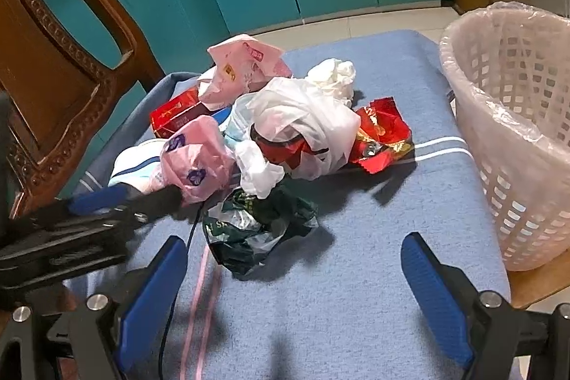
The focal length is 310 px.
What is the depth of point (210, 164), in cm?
23.6
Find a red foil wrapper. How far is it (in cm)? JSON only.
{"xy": [384, 135], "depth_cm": 22.1}
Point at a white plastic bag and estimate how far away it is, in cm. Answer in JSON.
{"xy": [290, 108], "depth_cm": 18.9}
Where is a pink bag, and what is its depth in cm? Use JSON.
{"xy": [196, 162], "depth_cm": 22.4}
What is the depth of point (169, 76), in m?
0.452
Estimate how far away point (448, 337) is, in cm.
6.8
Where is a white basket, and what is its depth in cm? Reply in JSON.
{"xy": [525, 108], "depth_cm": 35.2}
